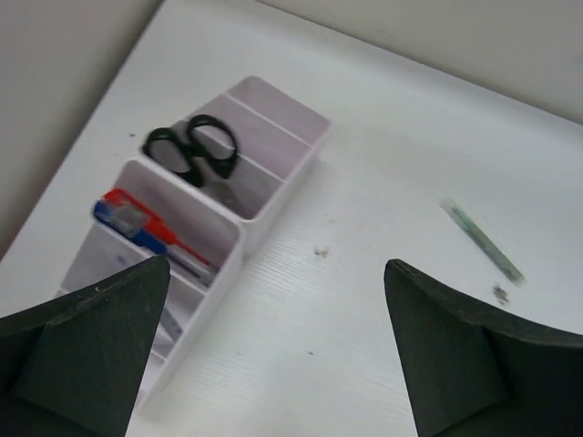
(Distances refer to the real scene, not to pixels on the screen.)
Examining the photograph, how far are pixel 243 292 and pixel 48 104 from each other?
261mm

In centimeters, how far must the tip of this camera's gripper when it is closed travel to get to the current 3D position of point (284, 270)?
21.1

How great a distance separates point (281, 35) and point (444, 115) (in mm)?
225

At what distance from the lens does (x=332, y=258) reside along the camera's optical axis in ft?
1.21

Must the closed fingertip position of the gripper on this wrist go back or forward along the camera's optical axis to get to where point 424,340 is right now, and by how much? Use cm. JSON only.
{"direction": "back", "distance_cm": 4.5}

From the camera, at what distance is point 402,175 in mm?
406

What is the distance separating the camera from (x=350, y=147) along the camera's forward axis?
0.41 metres

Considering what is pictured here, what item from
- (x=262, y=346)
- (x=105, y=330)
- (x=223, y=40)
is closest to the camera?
(x=105, y=330)

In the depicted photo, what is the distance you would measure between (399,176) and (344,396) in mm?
240

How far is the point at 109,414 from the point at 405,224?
34.3 cm

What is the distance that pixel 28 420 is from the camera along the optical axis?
0.240 ft

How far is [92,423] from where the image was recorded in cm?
9.4

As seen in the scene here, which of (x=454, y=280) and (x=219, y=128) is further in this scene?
(x=454, y=280)

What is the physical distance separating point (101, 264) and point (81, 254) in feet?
0.05

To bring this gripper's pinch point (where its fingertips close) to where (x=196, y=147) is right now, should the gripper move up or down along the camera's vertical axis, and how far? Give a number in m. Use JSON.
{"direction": "up", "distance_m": 0.070}

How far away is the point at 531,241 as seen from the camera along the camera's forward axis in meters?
0.40

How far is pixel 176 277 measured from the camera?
9.29 inches

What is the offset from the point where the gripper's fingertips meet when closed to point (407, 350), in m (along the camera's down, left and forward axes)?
(0.026, -0.046, -0.029)

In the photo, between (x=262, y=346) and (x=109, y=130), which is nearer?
(x=262, y=346)

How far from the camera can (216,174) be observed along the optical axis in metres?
0.27

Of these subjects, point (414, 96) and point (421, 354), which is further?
point (414, 96)

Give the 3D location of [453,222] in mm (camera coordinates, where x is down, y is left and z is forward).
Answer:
(-2, -184, 395)

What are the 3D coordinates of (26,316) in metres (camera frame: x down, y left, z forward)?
(0.022, 0.062, 0.084)

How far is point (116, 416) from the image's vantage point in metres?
0.11

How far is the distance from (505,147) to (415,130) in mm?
115

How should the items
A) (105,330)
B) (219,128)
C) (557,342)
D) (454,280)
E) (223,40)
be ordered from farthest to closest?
(223,40)
(454,280)
(219,128)
(105,330)
(557,342)

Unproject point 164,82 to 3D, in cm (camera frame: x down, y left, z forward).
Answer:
(-16.2, 14.1, 40.4)
